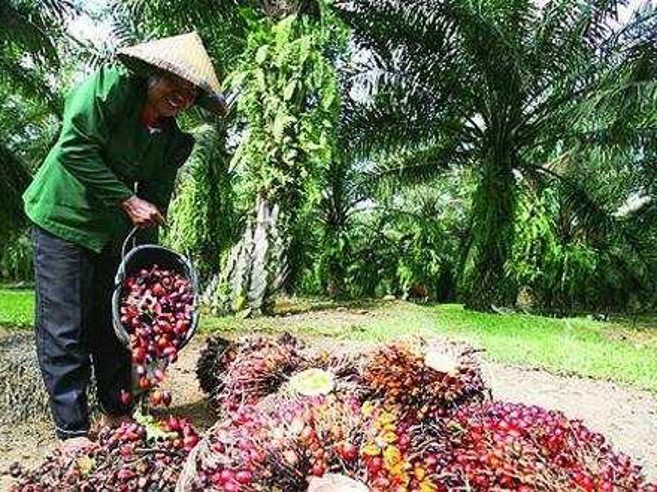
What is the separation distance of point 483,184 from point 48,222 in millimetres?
8324

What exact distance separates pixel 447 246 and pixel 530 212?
571 cm

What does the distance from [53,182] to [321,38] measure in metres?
5.53

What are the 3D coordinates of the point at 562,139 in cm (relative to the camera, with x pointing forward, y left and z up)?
(1052, -327, 150)

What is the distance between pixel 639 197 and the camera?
1721 centimetres

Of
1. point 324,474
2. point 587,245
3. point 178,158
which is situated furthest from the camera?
point 587,245

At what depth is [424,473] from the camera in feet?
6.07

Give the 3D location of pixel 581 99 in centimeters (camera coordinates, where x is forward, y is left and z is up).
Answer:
(992, -334, 194)

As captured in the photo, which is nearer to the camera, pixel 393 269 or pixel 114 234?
pixel 114 234

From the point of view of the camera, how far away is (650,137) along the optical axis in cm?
957

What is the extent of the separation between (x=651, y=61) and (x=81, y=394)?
8.53m

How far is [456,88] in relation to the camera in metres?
9.69

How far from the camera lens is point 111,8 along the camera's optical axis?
10167 mm

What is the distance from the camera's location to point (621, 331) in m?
9.02

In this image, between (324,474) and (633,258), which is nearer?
(324,474)

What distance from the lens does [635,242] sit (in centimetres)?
1106

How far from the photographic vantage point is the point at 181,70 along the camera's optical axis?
255 cm

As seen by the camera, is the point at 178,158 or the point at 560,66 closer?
the point at 178,158

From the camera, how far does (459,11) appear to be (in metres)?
8.75

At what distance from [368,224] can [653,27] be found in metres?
9.39

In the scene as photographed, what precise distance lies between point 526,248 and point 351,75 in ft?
14.0

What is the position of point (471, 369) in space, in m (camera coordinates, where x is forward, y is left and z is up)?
(2.71, -0.52, -0.45)

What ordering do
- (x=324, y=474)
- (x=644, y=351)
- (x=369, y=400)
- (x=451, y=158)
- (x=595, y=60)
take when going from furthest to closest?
1. (x=451, y=158)
2. (x=595, y=60)
3. (x=644, y=351)
4. (x=369, y=400)
5. (x=324, y=474)
